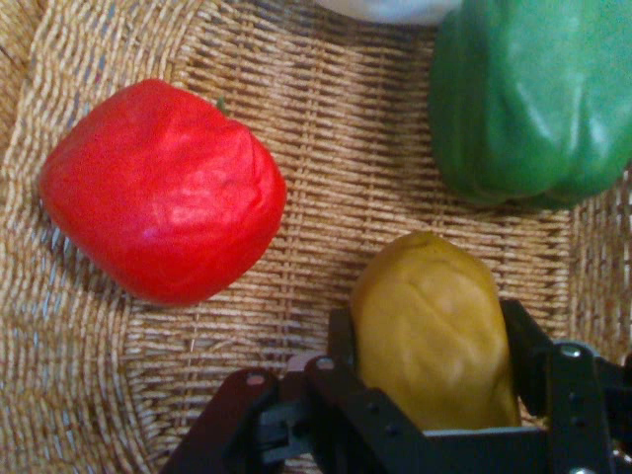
Guess how far the yellow pepper at pixel (434, 332) is from the lens. (in metres)
Answer:
0.158 metres
What's the depth of the green pepper at pixel (533, 94) in this frame, in metres?
Answer:
0.197 metres
please estimate depth for pixel (465, 265)
(in metres)
Answer:
0.174 metres
Kindly provide the distance between the green pepper at pixel (533, 94) and the yellow pepper at pixel (434, 332). (in metres)
Answer:
0.091 metres
Taking depth into account, what's the distance between pixel (465, 265) and pixel (96, 275), in metres?
Answer:
0.137 metres
What's the camera-distance offset of pixel (119, 307) beyond the red pepper at pixel (163, 193), in metres?
Answer:
0.048 metres
Measure the straight-line distance from the red pepper at pixel (163, 193) to pixel (445, 169). (in metres)
Answer:
0.111 metres
